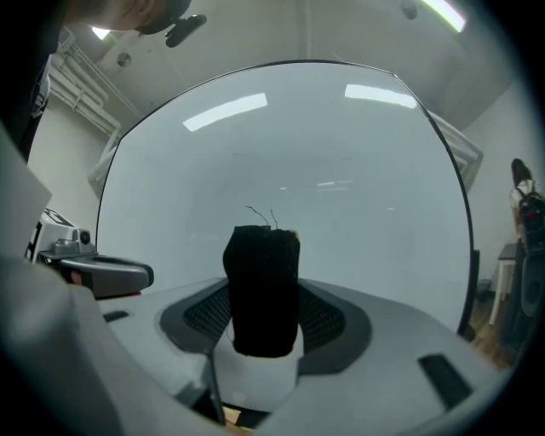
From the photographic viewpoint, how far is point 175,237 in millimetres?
206

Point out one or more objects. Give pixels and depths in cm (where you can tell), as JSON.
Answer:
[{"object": "eraser", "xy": [264, 286]}, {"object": "whiteboard", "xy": [341, 213], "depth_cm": 17.8}]

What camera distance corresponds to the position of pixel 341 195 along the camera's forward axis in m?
0.183

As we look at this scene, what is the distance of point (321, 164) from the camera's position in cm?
19.4

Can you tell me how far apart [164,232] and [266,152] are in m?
0.245

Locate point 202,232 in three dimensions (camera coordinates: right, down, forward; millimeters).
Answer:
(-115, 28, 203)

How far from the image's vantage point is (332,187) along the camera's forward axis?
186 millimetres

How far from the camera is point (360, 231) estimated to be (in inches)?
6.68

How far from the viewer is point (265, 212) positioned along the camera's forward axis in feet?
0.639

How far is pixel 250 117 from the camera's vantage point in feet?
0.730

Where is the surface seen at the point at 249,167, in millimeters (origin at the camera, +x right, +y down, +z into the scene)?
(-36, -84, 211)

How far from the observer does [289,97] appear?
0.723 feet

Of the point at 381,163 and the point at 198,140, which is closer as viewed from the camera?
the point at 381,163

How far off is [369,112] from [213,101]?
0.381 metres

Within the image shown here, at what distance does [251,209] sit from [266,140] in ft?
0.431

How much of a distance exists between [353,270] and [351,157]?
0.185m
